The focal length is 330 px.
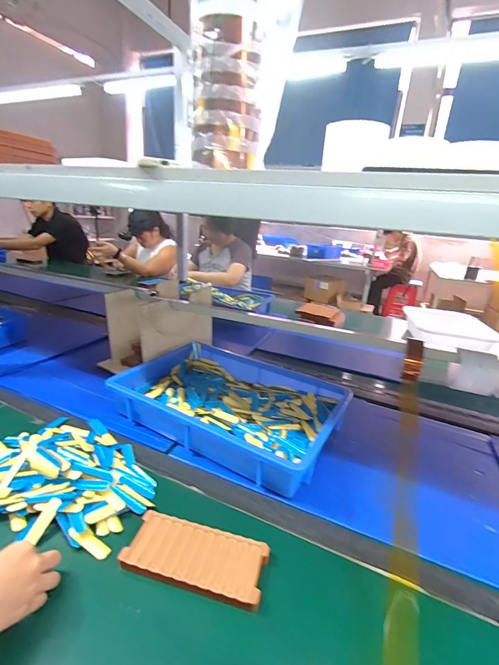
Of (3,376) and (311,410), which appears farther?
(3,376)

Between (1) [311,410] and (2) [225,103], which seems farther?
(1) [311,410]

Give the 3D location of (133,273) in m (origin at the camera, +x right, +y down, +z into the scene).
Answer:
(-0.735, -0.372, 2.103)

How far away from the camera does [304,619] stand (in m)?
0.364

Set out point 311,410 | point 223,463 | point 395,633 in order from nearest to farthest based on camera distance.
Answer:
1. point 395,633
2. point 223,463
3. point 311,410

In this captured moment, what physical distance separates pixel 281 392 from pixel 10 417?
575 millimetres

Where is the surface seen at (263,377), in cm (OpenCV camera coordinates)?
(3.4, 11.0, 80.4)

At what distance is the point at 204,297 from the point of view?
0.910m

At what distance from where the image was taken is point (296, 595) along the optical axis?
0.387 m

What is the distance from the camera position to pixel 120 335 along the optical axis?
842 millimetres

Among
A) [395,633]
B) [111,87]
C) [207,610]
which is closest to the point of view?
[395,633]

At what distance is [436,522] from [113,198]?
73.9cm

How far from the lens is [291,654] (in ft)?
1.101

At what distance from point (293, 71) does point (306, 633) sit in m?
1.554

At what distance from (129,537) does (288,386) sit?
1.465 feet

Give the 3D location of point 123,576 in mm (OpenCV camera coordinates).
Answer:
(-150, 291, 395)

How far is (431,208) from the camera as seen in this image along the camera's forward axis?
370 mm

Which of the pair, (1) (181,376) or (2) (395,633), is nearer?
(2) (395,633)

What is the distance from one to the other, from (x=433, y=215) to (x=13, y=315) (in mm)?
1063

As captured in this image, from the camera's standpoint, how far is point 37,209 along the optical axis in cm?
200.2

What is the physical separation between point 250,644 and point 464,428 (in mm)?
673

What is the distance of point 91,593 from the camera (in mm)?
376

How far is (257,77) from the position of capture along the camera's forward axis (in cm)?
46.3
